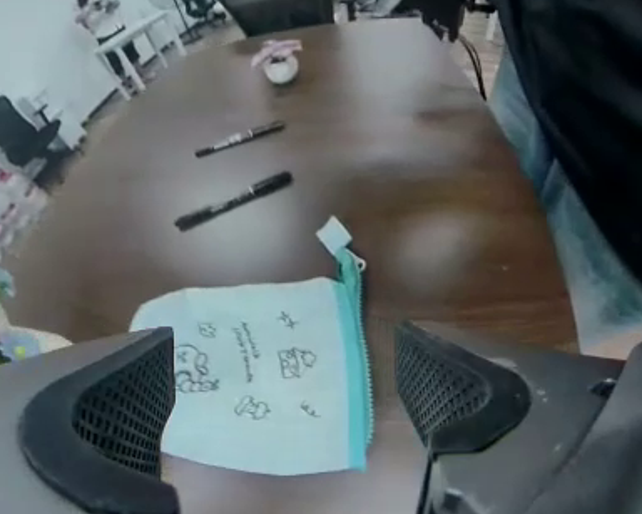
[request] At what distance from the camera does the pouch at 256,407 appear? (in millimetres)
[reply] About 183 millimetres.
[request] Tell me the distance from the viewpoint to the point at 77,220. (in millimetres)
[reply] About 296 millimetres.
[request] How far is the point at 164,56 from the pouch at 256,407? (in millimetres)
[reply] About 4435 millimetres.
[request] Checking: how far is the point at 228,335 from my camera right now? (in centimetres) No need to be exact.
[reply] About 21 centimetres.
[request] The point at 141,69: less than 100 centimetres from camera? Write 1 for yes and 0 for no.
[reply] 0
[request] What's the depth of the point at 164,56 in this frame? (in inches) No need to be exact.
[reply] About 100 inches.
